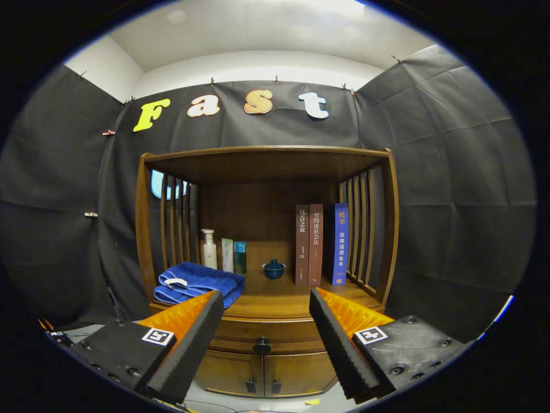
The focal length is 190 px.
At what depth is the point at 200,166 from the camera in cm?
42.5

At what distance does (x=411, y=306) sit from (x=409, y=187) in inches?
27.60

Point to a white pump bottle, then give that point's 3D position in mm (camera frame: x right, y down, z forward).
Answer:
(208, 249), at (-207, 152, 548)

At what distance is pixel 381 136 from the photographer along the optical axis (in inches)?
40.89

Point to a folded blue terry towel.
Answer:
(198, 283)

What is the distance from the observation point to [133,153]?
987mm

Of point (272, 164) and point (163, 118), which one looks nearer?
point (272, 164)

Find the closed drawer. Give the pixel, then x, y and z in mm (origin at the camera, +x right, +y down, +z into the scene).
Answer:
(263,333), at (-20, 286, 288)

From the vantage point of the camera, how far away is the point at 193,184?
64.6cm

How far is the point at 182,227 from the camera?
52.9 cm

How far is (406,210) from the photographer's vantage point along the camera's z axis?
0.786 metres

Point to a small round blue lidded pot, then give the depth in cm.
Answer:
[274,268], 53.8 cm

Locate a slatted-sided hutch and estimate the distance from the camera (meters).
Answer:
[265, 158], 0.394 meters

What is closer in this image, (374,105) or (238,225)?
(238,225)

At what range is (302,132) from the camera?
1.179 m

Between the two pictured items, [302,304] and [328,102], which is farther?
[328,102]

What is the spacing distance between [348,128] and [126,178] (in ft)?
5.306

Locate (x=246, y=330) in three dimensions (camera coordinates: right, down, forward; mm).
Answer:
(-54, 277, 289)

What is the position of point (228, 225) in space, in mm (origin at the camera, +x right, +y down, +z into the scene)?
(-171, 78, 671)

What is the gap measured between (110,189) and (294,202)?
3.944 ft

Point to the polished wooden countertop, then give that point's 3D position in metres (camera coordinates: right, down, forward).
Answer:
[274, 300], at (0.001, 0.257, 0.395)

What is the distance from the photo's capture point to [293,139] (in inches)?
45.79

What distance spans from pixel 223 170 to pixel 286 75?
1563 millimetres
